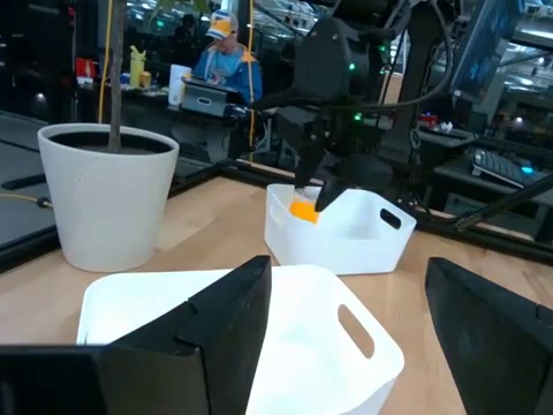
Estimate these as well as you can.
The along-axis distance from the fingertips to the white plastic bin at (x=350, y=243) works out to 0.338 m.
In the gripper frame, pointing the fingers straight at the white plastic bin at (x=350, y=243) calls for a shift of 0.032 m to the right and 0.146 m down.
